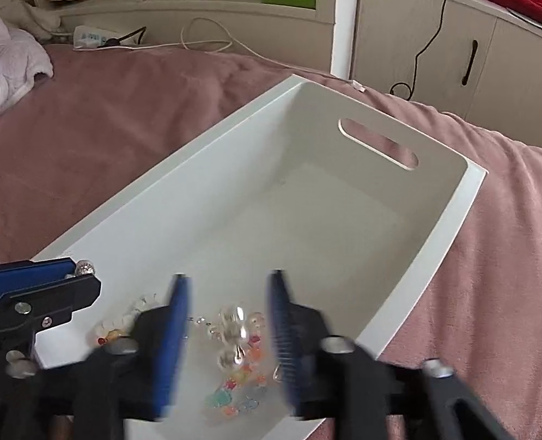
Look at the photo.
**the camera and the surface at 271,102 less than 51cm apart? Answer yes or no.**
Yes.

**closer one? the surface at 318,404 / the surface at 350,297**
The surface at 318,404.

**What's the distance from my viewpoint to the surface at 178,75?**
43.5cm.

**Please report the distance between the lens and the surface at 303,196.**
32.4cm.

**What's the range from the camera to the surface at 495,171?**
33.1cm.

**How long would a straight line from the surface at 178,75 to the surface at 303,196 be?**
26.9cm.

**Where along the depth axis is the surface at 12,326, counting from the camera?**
9.0cm.

